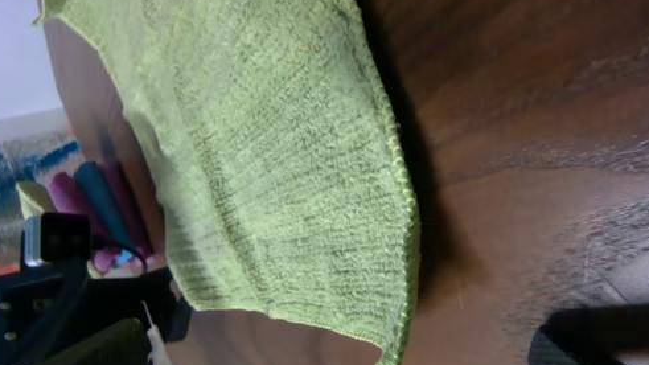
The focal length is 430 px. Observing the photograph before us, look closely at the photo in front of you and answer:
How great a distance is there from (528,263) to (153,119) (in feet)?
0.875

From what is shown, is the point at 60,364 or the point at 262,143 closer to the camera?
the point at 60,364

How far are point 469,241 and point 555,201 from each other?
25 millimetres

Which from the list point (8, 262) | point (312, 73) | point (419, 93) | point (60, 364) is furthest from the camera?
point (8, 262)

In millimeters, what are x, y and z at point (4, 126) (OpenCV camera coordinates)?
(-867, -152, 1184)

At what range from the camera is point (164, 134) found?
285 mm

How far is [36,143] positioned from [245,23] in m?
1.326

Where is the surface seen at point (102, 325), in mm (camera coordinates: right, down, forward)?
(-174, 113, 337)

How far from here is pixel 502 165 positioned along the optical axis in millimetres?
85

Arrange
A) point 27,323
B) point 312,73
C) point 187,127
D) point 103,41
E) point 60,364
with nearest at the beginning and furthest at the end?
point 60,364
point 312,73
point 187,127
point 27,323
point 103,41

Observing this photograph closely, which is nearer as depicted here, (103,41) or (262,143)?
(262,143)

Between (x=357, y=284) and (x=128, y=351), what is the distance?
0.251 feet

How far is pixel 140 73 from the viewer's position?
28.3 centimetres

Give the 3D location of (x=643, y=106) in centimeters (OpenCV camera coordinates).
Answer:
(4.7, -1.1, 6.2)

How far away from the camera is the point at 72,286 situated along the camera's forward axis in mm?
269

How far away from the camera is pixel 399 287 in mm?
118

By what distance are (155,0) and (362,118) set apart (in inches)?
6.12

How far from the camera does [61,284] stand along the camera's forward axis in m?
0.276

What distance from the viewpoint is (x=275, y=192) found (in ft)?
0.569

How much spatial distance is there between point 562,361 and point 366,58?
0.077 meters

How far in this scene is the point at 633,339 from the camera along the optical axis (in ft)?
0.242

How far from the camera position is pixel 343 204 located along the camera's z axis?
0.445ft

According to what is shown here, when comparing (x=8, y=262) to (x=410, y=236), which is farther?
(x=8, y=262)
